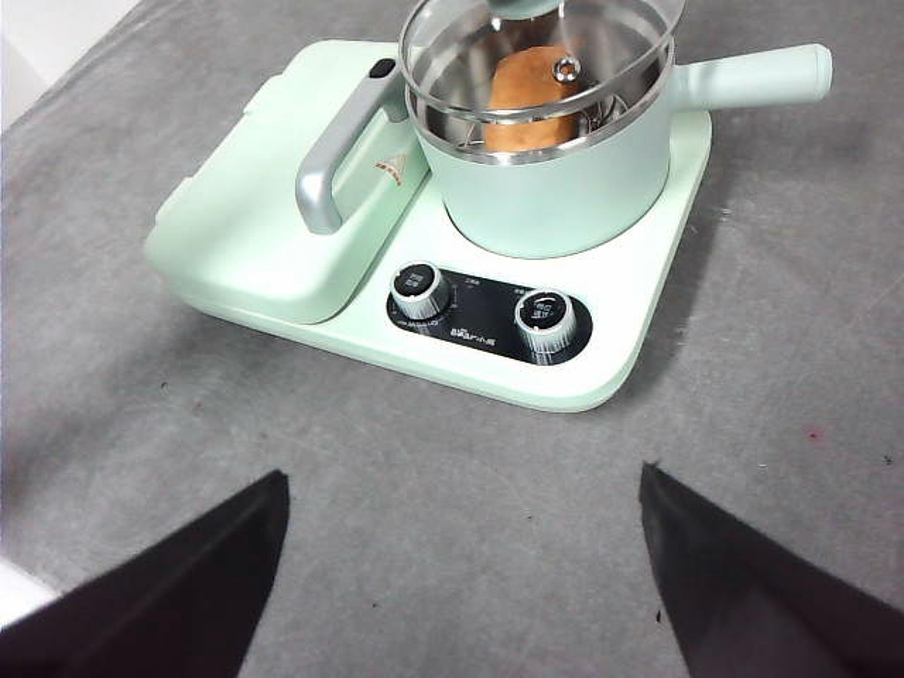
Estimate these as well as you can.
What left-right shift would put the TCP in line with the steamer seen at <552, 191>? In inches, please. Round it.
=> Probably 2 in to the right.
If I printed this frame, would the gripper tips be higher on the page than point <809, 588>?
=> Yes.
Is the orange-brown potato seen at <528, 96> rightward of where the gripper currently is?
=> Yes.
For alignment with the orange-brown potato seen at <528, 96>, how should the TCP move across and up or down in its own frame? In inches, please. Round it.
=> The gripper should go 1 in to the right and 3 in up.
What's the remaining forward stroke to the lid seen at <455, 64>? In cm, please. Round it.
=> Something like 32 cm.
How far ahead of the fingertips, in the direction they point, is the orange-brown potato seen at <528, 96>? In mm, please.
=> 281 mm in the pointing direction.
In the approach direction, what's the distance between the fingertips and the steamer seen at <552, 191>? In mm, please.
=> 256 mm in the pointing direction.
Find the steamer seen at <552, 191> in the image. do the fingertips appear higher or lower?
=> The fingertips are lower in the image.
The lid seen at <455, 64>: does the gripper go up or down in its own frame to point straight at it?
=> For pointing at the lid seen at <455, 64>, the required vertical shift in the gripper's own frame is up.
